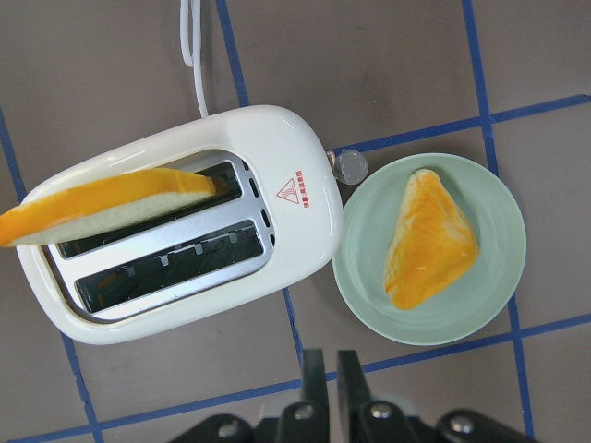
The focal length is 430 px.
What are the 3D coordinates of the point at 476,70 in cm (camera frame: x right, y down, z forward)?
(18.0, -15.2, 43.2)

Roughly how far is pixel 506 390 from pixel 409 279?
0.20m

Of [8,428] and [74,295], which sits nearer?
[74,295]

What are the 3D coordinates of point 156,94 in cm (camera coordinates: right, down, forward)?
(-14.0, -12.6, 42.6)

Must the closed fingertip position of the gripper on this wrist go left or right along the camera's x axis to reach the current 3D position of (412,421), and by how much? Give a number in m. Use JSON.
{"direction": "right", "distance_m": 0.019}

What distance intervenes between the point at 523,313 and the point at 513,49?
0.28m

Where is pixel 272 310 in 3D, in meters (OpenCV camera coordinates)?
(-0.026, 0.096, 0.463)

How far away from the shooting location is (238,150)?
0.914 ft

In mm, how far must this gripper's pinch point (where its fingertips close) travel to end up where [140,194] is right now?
125

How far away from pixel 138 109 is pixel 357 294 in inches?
11.52

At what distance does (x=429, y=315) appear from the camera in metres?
0.46

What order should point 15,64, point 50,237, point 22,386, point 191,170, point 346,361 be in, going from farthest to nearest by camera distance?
point 22,386
point 15,64
point 191,170
point 50,237
point 346,361

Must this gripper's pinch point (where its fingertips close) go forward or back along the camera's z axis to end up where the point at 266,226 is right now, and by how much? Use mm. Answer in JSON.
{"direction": "forward", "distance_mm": 132}

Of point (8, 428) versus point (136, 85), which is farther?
point (8, 428)

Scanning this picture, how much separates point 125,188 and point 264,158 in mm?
99

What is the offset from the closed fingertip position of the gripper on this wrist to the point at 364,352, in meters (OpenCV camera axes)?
(0.062, 0.086, 0.312)

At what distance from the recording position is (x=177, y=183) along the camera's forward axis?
238 millimetres

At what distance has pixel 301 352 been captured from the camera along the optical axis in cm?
47.0

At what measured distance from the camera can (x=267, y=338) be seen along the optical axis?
46.7cm

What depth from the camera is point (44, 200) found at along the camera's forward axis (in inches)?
7.97

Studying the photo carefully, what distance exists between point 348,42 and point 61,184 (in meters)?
0.29

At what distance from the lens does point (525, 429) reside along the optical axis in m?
0.49

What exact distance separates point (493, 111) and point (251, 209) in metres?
0.29

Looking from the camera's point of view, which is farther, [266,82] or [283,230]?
[266,82]

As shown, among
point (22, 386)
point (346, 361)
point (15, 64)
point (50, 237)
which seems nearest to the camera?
point (346, 361)

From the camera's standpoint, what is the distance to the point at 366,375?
0.48m

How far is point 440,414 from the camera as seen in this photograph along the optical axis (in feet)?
1.59
